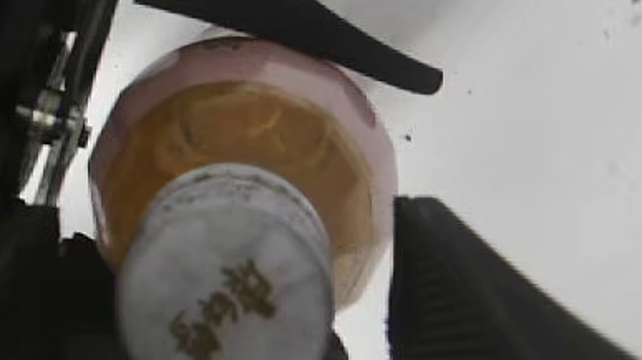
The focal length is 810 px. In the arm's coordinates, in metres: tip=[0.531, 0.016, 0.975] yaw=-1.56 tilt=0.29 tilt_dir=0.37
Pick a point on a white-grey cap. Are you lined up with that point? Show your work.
White-grey cap: at (224, 289)
Going straight down, the gripper lands at: (228, 263)
Gap right in the image ≈ 0.001 m
Gap up in the image ≈ 0.002 m
Image right, in the arm's axes = (cos(yaw), sin(yaw)) = (cos(-1.56), sin(-1.56)) = (0.011, -1.000)
Image up, in the arm's axes = (-sin(yaw), cos(yaw)) = (1.000, 0.011)
Move = gap right × image right + gap up × image up = 0.001 × (0.011, -1.000) + 0.002 × (1.000, 0.011) = (0.002, -0.001) m
New position = tip + move = (0.531, 0.016) + (0.002, -0.001) = (0.533, 0.015) m
Length of the move = √(0.002² + (-0.001)²) = 0.002 m
Lined up (within 0.02 m)? 0.002 < 0.02, so yes
